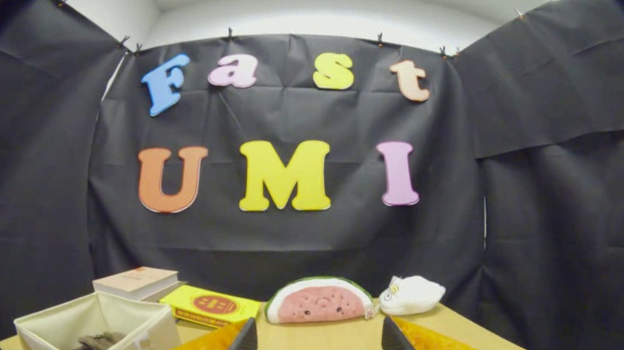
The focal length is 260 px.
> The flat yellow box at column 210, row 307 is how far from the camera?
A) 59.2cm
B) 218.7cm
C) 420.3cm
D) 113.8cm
A
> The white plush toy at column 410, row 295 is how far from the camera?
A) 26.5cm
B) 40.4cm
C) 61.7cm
C
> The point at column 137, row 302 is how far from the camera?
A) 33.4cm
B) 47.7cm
A
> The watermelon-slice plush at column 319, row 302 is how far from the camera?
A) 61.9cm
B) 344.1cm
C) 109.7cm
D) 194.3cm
A
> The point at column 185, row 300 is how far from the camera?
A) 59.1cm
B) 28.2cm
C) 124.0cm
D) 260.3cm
A
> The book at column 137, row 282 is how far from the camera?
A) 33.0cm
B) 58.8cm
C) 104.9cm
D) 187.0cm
B
